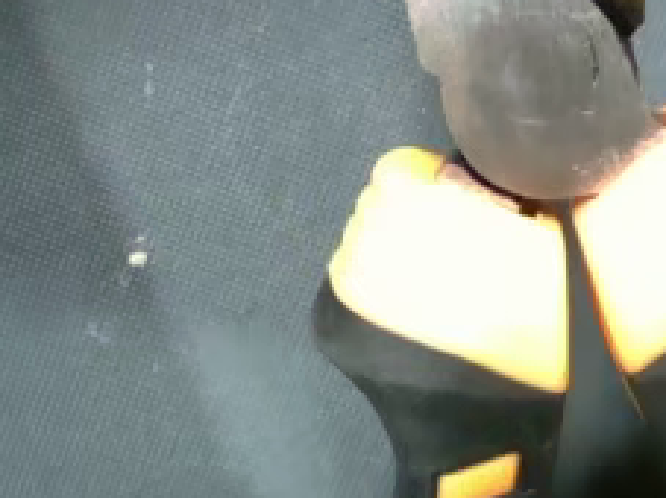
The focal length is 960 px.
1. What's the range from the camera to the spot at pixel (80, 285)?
about 5.2 in
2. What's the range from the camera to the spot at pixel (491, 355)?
about 2.7 in
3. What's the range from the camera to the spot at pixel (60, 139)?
about 5.1 in
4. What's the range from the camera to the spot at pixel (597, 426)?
about 4.9 in
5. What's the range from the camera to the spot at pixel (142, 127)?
about 5.0 in
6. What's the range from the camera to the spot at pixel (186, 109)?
about 5.0 in
